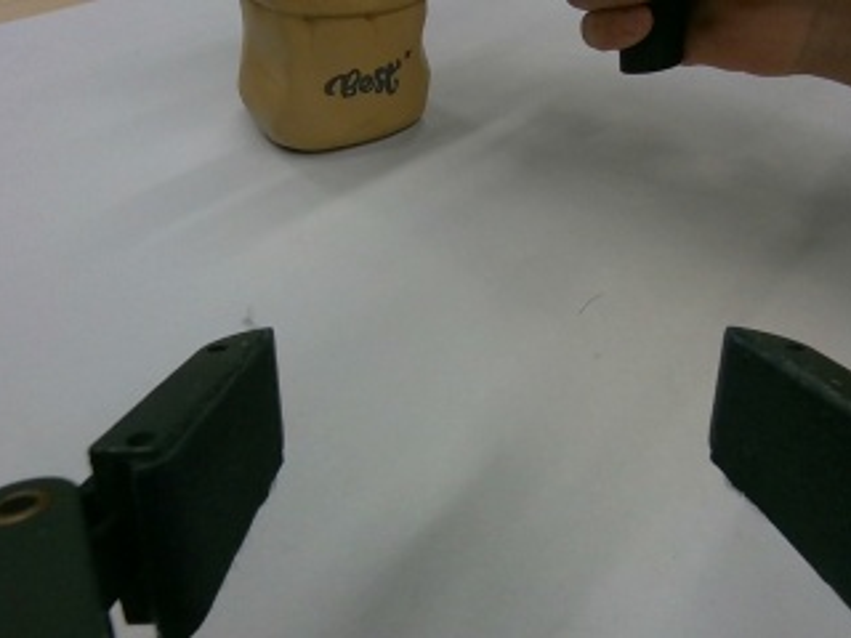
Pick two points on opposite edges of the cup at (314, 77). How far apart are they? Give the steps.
Physical size ≈ 8.0 cm
Edge pixels: (240, 77), (429, 77)
Apparent size = 429 − 240 = 189 px
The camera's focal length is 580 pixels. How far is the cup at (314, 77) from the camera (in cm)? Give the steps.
Depth = focal length × physical size / apparent size = 580 × 8.0 / 189 = 24.6 cm
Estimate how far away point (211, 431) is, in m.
0.07
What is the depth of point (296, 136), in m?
0.24
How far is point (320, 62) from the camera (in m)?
0.22
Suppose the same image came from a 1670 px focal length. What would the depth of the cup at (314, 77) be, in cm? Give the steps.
Depth = focal length × physical size / apparent size = 1670 × 8.0 / 189 = 70.7 cm
